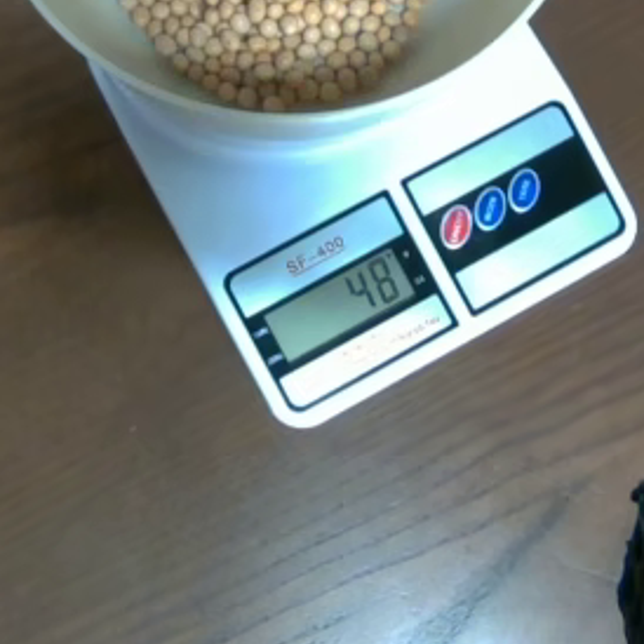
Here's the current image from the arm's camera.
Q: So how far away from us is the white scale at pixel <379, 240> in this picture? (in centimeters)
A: ~27.3 cm
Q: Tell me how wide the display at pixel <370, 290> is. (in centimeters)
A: ~2.0 cm
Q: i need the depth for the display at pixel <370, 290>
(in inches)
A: ~10.7 in
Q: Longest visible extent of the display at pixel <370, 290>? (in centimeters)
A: ~5.1 cm
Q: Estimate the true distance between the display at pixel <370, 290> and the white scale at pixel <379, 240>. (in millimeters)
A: ~18 mm
